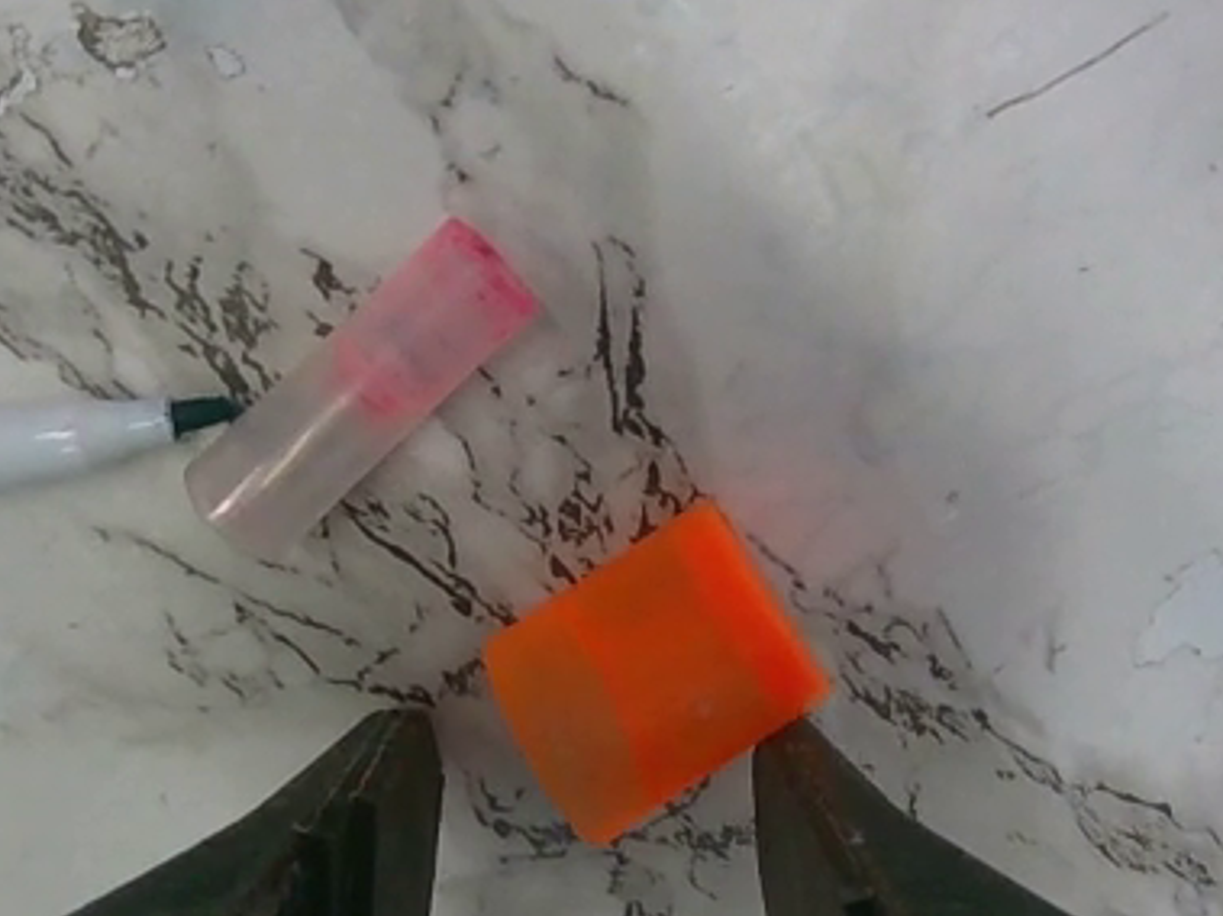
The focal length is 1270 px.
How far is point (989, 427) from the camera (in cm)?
14.4
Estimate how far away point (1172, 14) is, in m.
0.126
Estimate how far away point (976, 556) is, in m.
0.150
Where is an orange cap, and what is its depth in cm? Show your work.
Location: (669, 662)
Edges: (527, 755), (773, 595)
Size in the image = sqrt((773 - 527)^2 + (755 - 595)^2) = 293 px
True size: about 3.2 cm
Depth = focal length * true size / size in the image = 1270 * 3.2 / 293 = 13.9 cm
